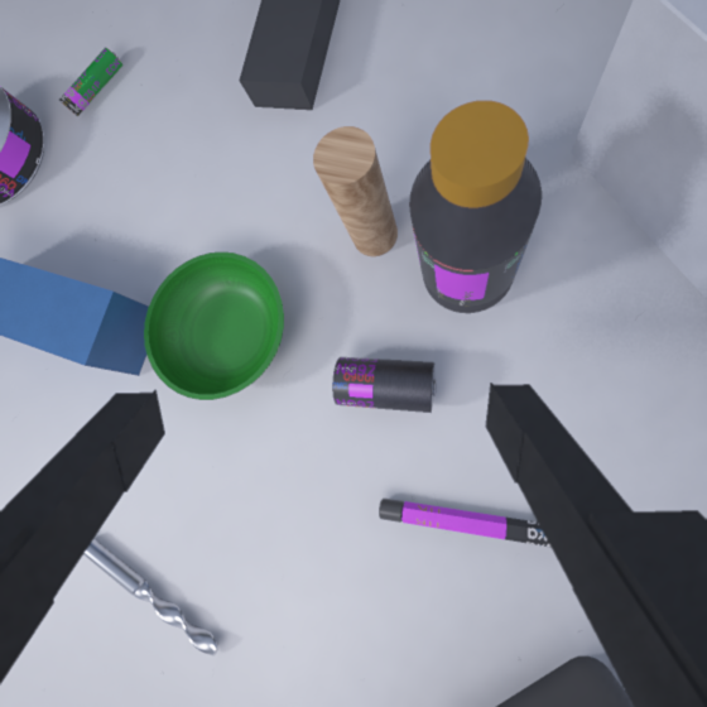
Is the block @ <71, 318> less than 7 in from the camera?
No

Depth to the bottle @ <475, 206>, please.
153 mm from the camera.

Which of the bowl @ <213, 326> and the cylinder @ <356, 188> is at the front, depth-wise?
That would be the cylinder.

